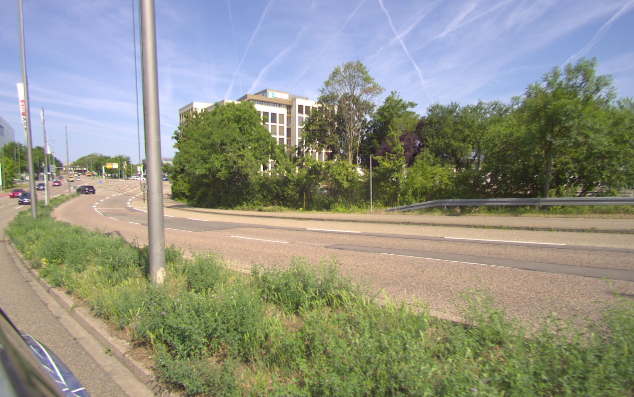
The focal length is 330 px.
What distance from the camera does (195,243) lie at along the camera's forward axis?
32.2 ft

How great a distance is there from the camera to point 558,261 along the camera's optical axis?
20.0ft

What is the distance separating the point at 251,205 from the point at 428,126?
18825 millimetres

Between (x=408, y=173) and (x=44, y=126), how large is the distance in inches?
1689

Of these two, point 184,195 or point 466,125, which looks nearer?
point 466,125

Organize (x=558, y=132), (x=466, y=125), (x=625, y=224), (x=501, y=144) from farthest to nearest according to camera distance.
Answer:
(x=466, y=125) → (x=501, y=144) → (x=558, y=132) → (x=625, y=224)

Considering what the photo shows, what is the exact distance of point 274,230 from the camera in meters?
14.3

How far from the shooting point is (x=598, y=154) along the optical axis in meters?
17.7

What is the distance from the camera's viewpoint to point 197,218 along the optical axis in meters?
24.5

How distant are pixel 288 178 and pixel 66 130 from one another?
49057mm

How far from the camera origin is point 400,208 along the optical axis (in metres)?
23.1

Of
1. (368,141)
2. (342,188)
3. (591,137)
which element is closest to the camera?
(591,137)

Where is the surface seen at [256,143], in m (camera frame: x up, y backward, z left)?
(6.51, -40.95, 6.97)

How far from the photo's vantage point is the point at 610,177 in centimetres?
1590

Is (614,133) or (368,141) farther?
(368,141)

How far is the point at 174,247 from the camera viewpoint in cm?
909

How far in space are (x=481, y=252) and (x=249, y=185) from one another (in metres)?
24.3

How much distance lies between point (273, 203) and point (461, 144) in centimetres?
1658

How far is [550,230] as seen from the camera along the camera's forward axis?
11104 millimetres

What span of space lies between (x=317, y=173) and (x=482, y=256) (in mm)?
17798

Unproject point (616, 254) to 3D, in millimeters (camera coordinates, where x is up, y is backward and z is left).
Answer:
(-1116, -6673, -6160)

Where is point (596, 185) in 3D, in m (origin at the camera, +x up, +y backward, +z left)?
(0.64, -18.12, -15.66)
